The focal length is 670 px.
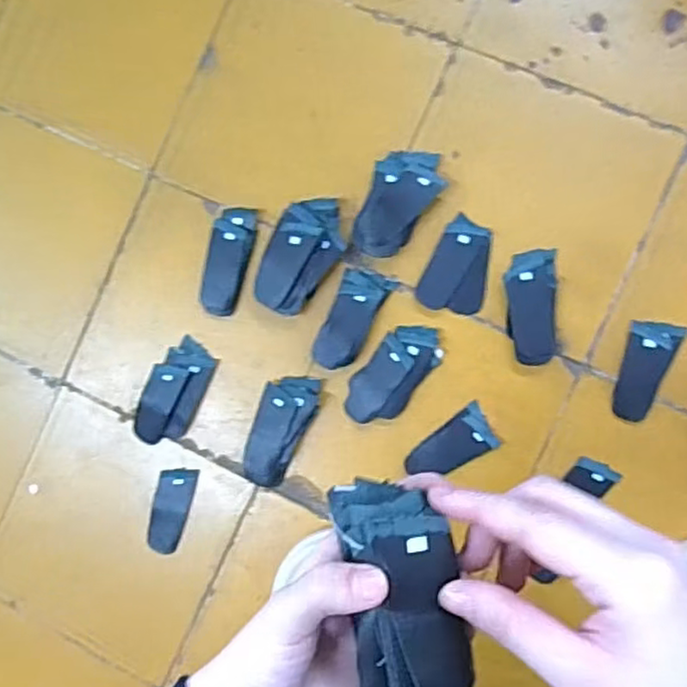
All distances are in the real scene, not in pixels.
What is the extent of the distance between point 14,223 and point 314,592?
1.598 feet

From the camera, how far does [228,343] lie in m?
0.57

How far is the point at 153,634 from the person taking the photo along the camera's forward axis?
1.888 ft

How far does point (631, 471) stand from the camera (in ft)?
1.72

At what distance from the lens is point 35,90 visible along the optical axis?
602 millimetres

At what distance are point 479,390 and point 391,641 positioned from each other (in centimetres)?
30.8

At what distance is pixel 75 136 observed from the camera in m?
0.60

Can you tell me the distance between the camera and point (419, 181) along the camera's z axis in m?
0.54

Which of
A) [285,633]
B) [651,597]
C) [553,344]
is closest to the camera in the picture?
[651,597]

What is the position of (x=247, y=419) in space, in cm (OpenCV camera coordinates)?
(-8.1, 6.5, 57.1)

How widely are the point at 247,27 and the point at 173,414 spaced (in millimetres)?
336

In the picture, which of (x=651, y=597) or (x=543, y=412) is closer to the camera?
(x=651, y=597)

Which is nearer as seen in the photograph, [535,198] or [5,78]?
[535,198]

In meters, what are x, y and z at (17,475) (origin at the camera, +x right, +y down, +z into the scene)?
(-0.290, 0.118, 0.600)

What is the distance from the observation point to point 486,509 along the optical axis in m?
0.26

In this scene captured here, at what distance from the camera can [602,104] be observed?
0.54 meters

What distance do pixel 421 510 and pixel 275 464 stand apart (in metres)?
0.30

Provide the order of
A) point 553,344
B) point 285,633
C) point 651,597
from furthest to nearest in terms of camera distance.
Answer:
1. point 553,344
2. point 285,633
3. point 651,597

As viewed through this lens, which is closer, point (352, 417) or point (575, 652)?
point (575, 652)

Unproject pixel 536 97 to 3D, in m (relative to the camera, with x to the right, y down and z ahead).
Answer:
(0.156, -0.198, 0.544)

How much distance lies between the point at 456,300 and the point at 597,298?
0.11m

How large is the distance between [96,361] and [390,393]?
26.0 centimetres

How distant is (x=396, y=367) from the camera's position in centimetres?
54.6
